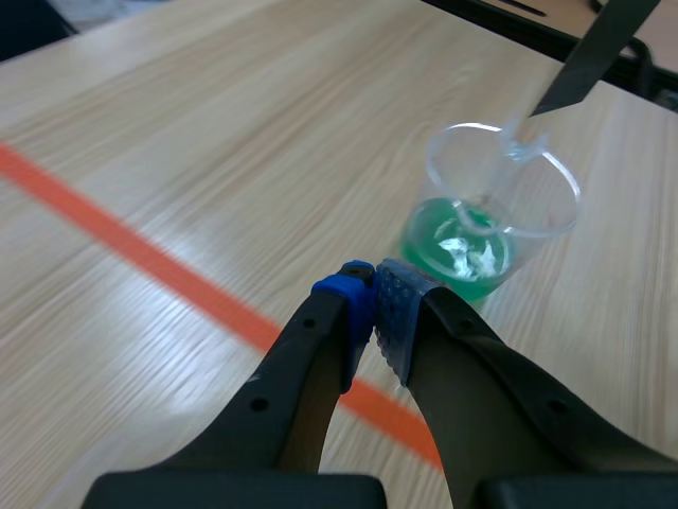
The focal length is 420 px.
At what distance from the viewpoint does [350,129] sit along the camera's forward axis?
1.245ft

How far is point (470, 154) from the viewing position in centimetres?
27.7

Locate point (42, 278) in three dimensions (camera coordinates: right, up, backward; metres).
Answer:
(-0.179, -0.009, -0.247)

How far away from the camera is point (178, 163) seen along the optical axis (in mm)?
320

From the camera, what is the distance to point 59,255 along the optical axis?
0.26m

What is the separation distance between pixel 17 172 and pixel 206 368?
0.669 ft

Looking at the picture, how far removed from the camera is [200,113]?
0.36 metres

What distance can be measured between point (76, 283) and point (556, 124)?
0.47m

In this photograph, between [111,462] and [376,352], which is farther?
[376,352]

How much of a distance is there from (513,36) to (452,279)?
1.583ft

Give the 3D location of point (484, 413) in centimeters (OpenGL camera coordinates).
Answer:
(2.6, -2.8, -7.7)

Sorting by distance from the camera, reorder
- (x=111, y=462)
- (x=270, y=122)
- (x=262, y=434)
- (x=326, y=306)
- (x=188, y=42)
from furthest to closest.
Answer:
(x=188, y=42) → (x=270, y=122) → (x=111, y=462) → (x=326, y=306) → (x=262, y=434)

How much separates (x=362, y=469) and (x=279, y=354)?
0.530ft

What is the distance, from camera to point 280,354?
0.264ft

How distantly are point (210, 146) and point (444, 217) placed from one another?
20.4 cm

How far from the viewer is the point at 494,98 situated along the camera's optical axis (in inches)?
17.92

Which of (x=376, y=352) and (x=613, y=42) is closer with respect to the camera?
(x=613, y=42)

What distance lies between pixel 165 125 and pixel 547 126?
14.85 inches

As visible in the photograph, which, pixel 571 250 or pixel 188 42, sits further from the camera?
pixel 188 42

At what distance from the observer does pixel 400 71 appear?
0.46 metres

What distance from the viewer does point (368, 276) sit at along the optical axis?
119 millimetres

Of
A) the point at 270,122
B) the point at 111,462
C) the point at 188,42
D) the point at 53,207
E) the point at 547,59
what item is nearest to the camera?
the point at 111,462

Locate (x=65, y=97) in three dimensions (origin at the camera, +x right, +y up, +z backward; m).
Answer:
(-0.232, 0.139, -0.345)
